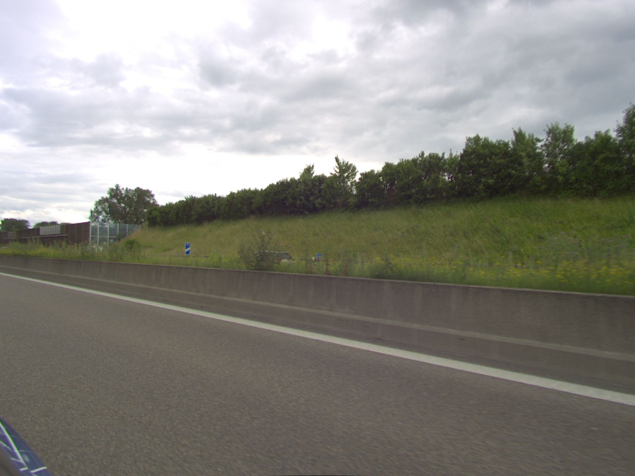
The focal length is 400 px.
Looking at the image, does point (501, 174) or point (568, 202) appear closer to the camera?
point (568, 202)

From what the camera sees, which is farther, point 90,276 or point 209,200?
point 209,200

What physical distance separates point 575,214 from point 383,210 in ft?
67.2

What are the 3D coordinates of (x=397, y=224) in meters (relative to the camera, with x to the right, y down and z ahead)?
(8.19, -1.34, 40.63)

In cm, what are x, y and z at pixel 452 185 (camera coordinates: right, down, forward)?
(1440, -543, 4208)

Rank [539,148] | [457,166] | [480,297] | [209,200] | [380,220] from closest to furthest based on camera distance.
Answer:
[480,297], [539,148], [457,166], [380,220], [209,200]

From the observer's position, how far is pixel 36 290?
13.2 meters

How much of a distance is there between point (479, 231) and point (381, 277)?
3080 cm

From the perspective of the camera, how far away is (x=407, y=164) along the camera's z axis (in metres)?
45.6

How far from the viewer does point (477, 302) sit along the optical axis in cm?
523

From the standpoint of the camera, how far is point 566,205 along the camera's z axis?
109 feet

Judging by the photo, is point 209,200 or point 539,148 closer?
point 539,148

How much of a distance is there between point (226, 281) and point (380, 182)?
40309mm

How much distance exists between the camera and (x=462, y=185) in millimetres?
41248

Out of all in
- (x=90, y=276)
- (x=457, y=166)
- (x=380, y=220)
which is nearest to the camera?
(x=90, y=276)

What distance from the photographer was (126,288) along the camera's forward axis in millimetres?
12192

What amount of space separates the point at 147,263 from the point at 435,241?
2793 cm

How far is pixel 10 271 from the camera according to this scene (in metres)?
22.1

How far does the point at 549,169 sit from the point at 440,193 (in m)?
10.9

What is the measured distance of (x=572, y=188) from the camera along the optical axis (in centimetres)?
3465

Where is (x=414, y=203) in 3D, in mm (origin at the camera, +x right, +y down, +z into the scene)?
(11050, -3800, 44761)

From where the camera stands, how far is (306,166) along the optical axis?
191 feet

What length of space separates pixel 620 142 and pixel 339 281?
37141 millimetres
